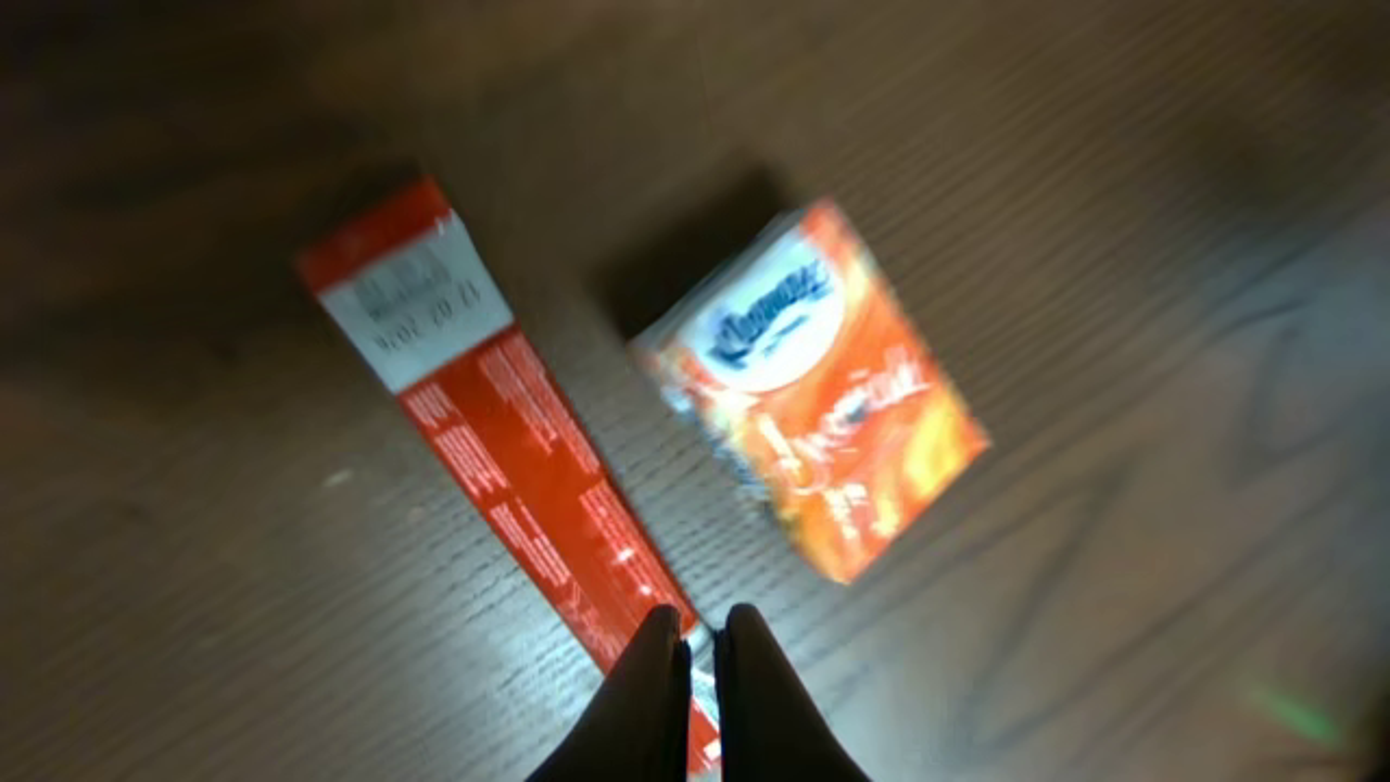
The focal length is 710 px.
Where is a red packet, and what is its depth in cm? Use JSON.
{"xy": [394, 272], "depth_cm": 14.7}
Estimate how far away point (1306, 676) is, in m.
0.261
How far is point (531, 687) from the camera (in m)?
0.172
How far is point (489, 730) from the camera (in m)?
0.170
